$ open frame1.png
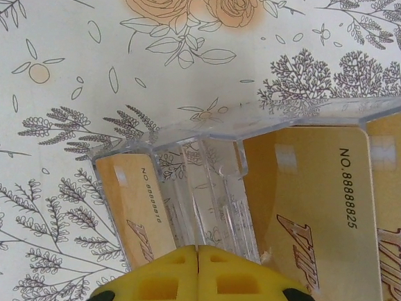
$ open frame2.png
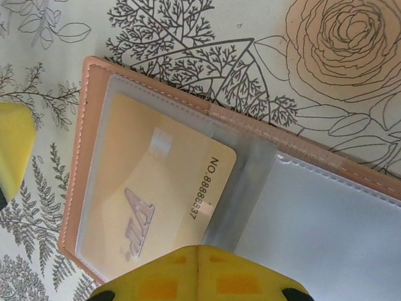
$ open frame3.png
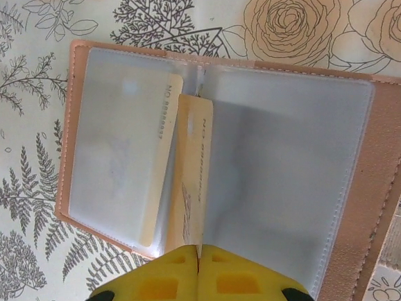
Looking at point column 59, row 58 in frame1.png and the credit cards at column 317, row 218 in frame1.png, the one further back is point column 59, row 58 in frame1.png.
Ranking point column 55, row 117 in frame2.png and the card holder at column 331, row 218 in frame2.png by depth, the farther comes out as point column 55, row 117 in frame2.png.
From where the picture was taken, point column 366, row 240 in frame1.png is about 78 mm away.
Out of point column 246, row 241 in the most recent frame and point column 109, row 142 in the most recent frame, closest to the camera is point column 246, row 241 in the most recent frame.
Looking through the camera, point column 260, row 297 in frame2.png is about 60 mm away.
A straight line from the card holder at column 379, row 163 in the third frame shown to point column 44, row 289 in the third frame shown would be 208 mm long.
